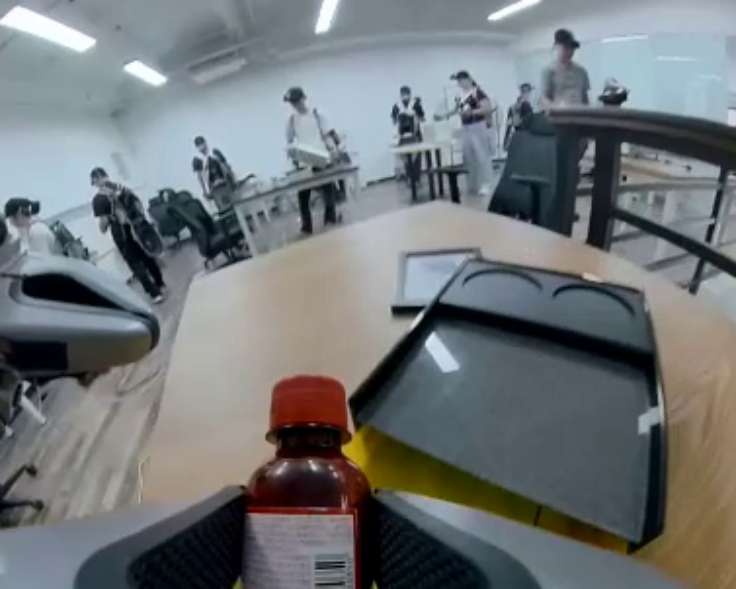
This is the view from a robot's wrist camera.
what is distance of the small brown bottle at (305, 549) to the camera 0.07 metres.
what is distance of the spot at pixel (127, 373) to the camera 1.78 metres.
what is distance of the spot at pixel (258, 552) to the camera 0.07 metres.
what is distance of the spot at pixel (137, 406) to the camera 1.42 metres.
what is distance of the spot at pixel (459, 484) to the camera 0.20 metres.
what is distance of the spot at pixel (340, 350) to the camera 0.38 metres.
